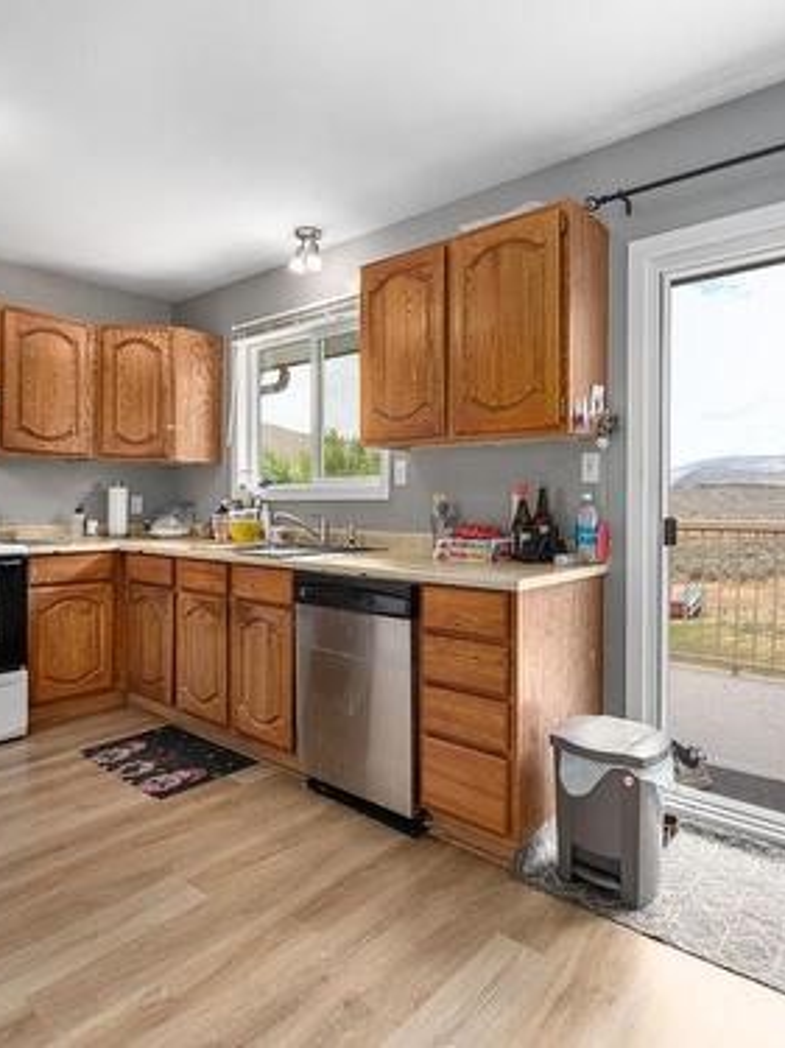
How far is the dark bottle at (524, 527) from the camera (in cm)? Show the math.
Opposite edges: (525, 494), (520, 560)
Real size ≈ 25.8 cm
Size in the image = sqrt((525 - 520)^2 + (560 - 494)^2) = 66 px
Focal length ≈ 660 px
Depth = focal length * real size / size in the image = 660 * 25.8 / 66 = 258.0 cm
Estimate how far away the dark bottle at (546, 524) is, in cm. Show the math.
Opposite edges: (539, 486), (550, 561)
Real size ≈ 29.4 cm
Size in the image = sqrt((550 - 539)^2 + (561 - 486)^2) = 76 px
Depth = focal length * real size / size in the image = 660 * 29.4 / 76 = 255.3 cm
